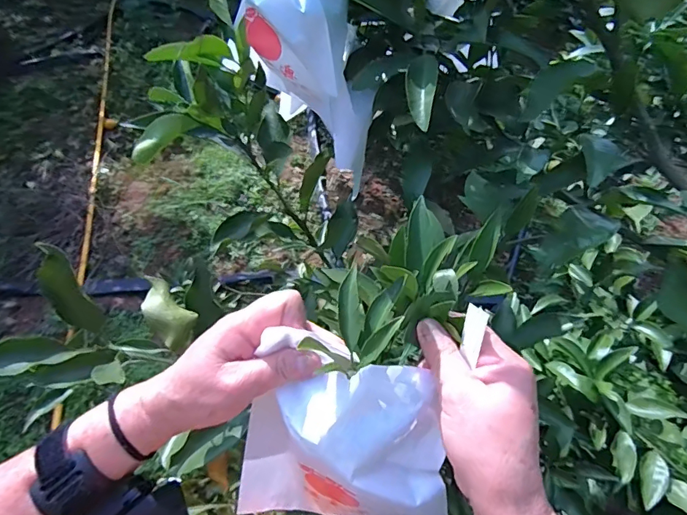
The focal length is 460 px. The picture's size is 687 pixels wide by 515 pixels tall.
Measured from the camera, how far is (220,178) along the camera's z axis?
193.6cm

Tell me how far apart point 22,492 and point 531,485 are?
295mm

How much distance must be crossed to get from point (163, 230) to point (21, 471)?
152.2 cm

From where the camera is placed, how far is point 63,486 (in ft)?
0.95

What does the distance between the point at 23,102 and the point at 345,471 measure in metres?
2.53

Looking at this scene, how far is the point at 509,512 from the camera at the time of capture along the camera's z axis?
24.4 centimetres

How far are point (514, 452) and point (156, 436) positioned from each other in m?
0.22

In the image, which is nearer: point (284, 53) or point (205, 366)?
point (205, 366)

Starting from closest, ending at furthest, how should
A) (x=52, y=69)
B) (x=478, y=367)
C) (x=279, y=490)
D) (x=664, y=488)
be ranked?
(x=478, y=367), (x=279, y=490), (x=664, y=488), (x=52, y=69)

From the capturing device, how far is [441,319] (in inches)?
11.80

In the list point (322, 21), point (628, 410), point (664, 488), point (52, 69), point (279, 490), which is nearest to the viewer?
point (322, 21)

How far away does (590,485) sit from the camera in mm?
628

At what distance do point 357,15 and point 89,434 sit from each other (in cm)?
38.6

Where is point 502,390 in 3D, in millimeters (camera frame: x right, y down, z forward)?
(92, 75, 265)

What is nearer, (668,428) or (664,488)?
(664,488)

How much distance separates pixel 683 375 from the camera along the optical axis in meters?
0.78

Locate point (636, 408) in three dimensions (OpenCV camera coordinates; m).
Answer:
(0.405, 0.206, 0.631)

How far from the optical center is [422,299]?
12.08 inches

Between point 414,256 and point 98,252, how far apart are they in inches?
65.10

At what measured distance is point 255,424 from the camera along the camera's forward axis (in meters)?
0.35

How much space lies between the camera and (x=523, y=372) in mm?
270

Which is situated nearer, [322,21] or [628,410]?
[322,21]

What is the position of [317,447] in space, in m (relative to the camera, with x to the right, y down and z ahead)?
(-0.016, 0.116, 0.294)
